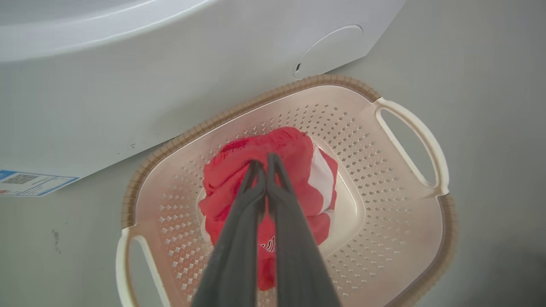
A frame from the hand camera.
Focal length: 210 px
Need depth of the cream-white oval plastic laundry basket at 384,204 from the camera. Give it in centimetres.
31.2 cm, roughly.

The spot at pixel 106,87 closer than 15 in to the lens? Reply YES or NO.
YES.

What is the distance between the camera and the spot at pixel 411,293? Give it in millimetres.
It's about 190 mm away.

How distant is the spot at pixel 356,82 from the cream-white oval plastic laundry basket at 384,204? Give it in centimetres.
That's roughly 19.2 cm.

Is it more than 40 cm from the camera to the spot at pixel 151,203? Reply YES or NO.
NO.

